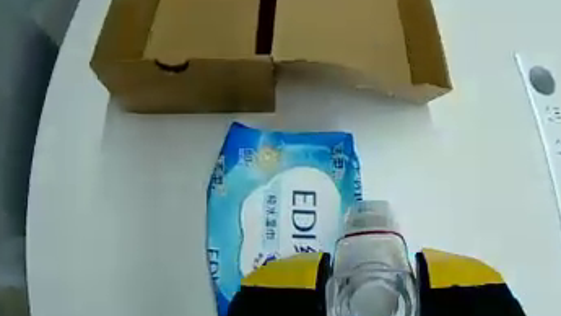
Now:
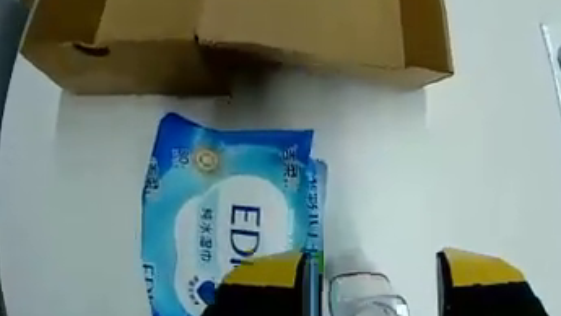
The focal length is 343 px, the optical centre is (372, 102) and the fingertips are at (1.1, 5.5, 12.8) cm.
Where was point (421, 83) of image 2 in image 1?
[426, 98]
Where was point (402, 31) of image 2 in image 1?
[407, 57]
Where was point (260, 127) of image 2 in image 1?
[312, 130]
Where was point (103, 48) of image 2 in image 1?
[181, 64]
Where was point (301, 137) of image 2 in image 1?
[344, 137]
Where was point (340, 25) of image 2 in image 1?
[366, 52]
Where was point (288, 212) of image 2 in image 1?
[338, 195]
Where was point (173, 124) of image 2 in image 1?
[238, 129]
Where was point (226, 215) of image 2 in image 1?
[288, 199]
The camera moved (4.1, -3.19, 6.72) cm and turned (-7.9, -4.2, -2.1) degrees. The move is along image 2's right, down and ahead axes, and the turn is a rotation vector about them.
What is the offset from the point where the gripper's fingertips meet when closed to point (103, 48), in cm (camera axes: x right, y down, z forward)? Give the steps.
In image 1: (181, 64)
Lens distortion: too large to triangulate
Depth by eye ≈ 15.6 cm
Right of the camera ≈ -16.0 cm
Down from the camera ≈ -3.3 cm
From the fingertips = (right, down, depth) − fingertips = (-16.0, -3.3, 15.6) − (1.1, 5.5, 12.8) = (-17.1, -8.8, 2.8) cm
Would closing now pinch that exact spot? no
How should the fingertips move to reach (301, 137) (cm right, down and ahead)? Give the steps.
In image 1: (344, 137)
Lens distortion: small
Corrected for the turn = (344, 137) rotated by (7.9, 4.2, 2.1) degrees = (369, 89)
Parallax in x = 369 − 301 = 68 px
Pixels from centre = 369 − 372 = -3 px
Depth = (focal length × move right − pixels from centre × move ahead) / parallax = (343 × 4.1 − (-3) × 6.72) / 68 = (1406.3 − (-20.16)) / 68 = 1426.46 / 68 = 21.0 cm
Right of the camera = (x − centre x) × depth / focal length = (301 − 372) × 21.0 / 343 = -4.3 cm
Down from the camera = (y − centre y) × depth / focal length = (137 − 102) × 21.0 / 343 = 2.1 cm
From the fingertips = (right, down, depth) − fingertips = (-4.3, 2.1, 21.0) − (1.1, 5.5, 12.8) = (-5.4, -3.4, 8.2) cm
Would closing now pinch that exact spot? no
